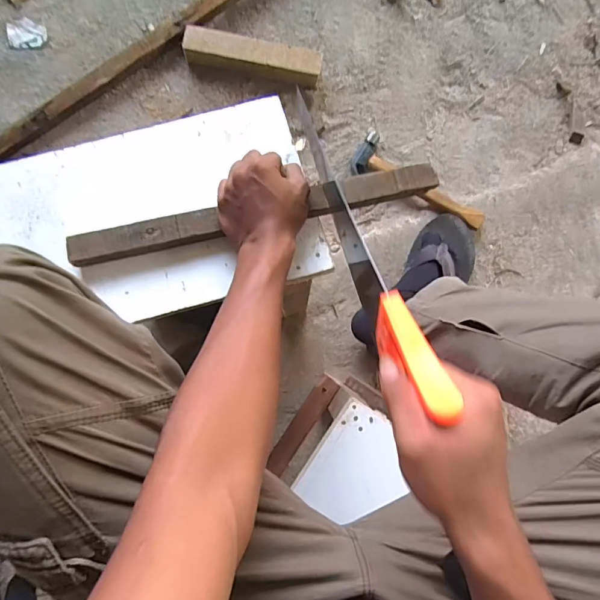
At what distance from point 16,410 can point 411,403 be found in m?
0.237

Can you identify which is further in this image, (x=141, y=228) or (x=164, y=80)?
(x=164, y=80)

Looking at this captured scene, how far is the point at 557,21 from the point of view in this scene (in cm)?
75.6

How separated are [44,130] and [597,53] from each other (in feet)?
3.255

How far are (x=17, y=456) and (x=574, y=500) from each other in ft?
1.377

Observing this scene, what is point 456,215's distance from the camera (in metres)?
0.721

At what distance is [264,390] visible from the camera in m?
0.315

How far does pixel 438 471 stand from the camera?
0.248 m

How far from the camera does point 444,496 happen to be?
249 millimetres

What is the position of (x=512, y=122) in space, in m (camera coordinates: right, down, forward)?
(0.382, -0.318, 0.754)

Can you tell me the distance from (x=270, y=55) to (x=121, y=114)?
28.2cm

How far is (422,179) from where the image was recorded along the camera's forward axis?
0.465 metres

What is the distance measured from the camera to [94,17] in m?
0.747

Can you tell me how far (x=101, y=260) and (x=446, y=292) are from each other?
449 mm

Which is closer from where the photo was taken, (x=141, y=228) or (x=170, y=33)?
(x=141, y=228)

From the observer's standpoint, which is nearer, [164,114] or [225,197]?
[225,197]

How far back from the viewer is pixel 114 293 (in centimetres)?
45.0

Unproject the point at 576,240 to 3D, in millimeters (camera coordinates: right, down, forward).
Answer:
(480, -104, 730)

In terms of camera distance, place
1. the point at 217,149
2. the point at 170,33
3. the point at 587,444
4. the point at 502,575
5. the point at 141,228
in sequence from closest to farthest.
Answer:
the point at 502,575 < the point at 587,444 < the point at 141,228 < the point at 217,149 < the point at 170,33

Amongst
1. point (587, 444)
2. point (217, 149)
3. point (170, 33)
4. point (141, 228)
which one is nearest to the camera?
point (587, 444)

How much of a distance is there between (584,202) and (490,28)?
1.177ft

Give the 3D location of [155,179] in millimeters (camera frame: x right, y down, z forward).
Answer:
(-169, -141, 489)

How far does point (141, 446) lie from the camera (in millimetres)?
296
